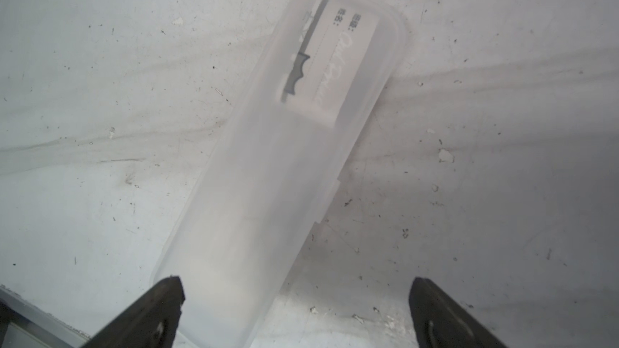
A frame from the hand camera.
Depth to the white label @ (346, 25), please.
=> Roughly 15.6cm.
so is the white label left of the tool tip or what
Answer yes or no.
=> No.
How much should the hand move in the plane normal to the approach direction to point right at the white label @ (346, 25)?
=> Right 3.0cm; up 8.8cm.
